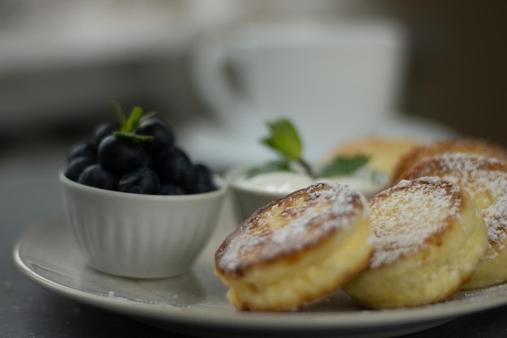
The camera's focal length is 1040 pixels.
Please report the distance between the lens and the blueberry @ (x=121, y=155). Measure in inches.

around 15.2 in

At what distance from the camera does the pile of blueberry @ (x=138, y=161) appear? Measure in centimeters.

around 39.1 cm

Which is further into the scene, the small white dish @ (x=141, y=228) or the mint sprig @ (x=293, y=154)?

the mint sprig

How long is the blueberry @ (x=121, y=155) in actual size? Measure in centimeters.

around 1.9 cm

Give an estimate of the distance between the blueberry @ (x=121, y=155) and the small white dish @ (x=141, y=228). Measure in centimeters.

around 3.0 cm

